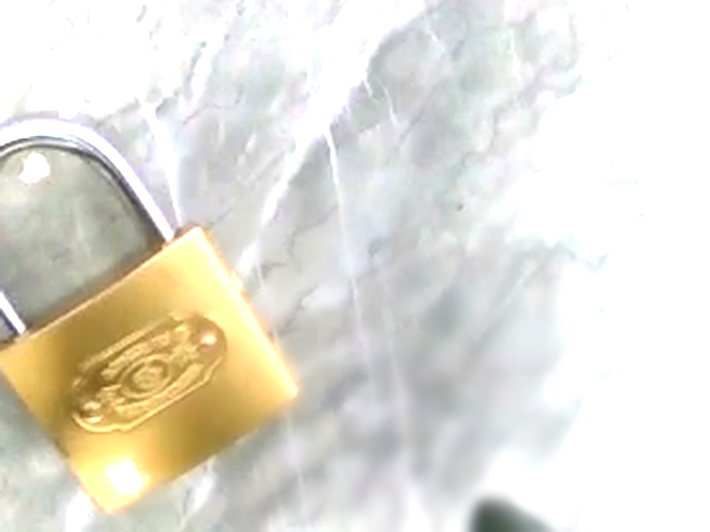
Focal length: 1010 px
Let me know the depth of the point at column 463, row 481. 17.9 cm
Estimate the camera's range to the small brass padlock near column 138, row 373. 14.8 cm
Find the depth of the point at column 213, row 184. 15.8 cm
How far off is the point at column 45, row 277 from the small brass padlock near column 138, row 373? 2.2 cm
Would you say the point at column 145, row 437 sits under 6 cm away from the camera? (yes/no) no
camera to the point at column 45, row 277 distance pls 15.4 cm
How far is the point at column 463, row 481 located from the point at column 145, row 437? 6.0 cm
